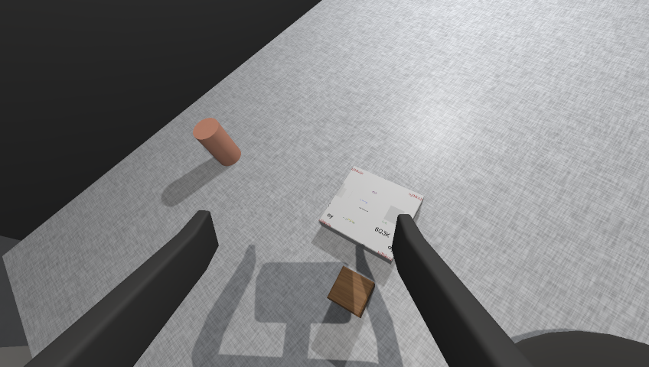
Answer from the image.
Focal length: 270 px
Say whether the arm needs to shift left or right to align with the box at pixel (x=370, y=211).
Answer: right
What left-right shift would put the TCP in line with the cylinder in mm?
Answer: 141mm left
In the wrist image, what vertical offset does the block at pixel (x=351, y=291) have from the end effector's pointing axis in mm?
Answer: 142mm down
Check whether the spot at (x=237, y=193) sits less than 500mm away from the jaw tips. Return a boolean.
Answer: true
